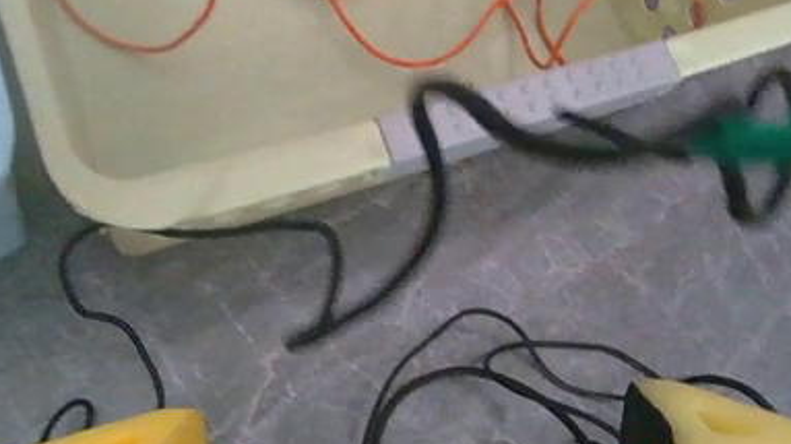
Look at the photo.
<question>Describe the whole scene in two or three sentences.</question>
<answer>A cream-colored plastic basket with a pale purple grip on its rim sits on a grey surface, with thin orange cords inside it. Black cables loop over the rim and across the surface, and a blurry green object is at the right edge. Two yellow gripper fingertips show at the bottom of the view.</answer>
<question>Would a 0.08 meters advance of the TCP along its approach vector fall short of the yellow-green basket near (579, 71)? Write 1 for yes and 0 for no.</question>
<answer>1</answer>
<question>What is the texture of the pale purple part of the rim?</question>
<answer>It is covered with small raised bumps.</answer>
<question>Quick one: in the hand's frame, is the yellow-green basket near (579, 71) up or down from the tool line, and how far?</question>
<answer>Moving 0.001 meters up aligns it.</answer>
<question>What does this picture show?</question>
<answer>It shows a cream-colored plastic basket holding orange cords, with black cables draped over its rim and lying on a grey surface, seen above yellow gripper fingers.</answer>
